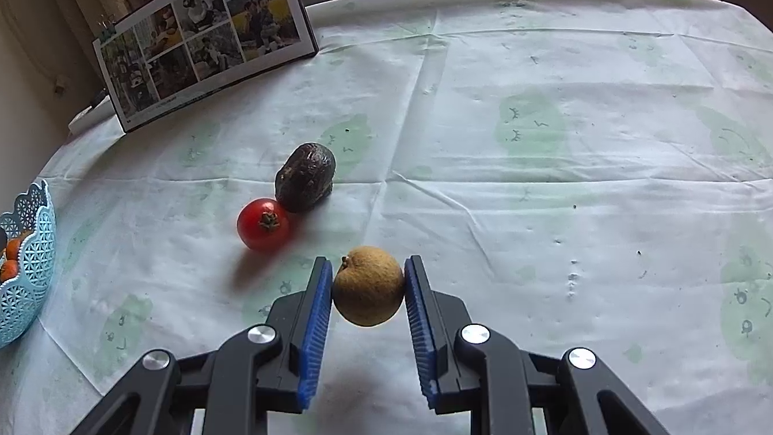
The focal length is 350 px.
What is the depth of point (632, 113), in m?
0.178
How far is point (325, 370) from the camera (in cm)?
12.9
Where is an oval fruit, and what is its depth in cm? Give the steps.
Location: (369, 279)
Opposite edges: (354, 324), (383, 251)
Size in the image = √((383 − 354)² + (324 − 251)²) = 79 px
Real size ≈ 2.7 cm
Distance from the camera = focal length × real size ÷ size in the image = 350 × 2.7 ÷ 79 = 12.0 cm
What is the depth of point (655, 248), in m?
0.118
